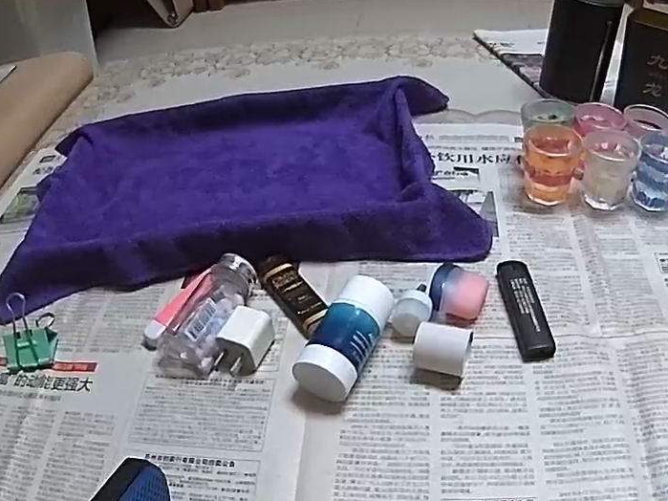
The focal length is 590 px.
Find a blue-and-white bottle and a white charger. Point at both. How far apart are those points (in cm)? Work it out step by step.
Blue-and-white bottle: at (341, 337), depth ~ 33.5 cm
White charger: at (246, 337), depth ~ 34.6 cm
Gap across the image ~ 6.0 cm
Depth gap = 34.6 - 33.5 = 1.1 cm
Straight-line distance = sqrt(gap across the image**2 + depth gap**2) = sqrt(6.0**2 + 1.1**2) = 6.1 cm
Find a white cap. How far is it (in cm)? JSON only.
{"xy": [442, 351], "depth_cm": 34.1}
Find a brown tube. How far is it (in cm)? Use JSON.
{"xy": [292, 294], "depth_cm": 39.0}
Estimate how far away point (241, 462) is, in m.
0.313
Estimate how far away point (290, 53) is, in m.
0.704
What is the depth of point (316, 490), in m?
0.303
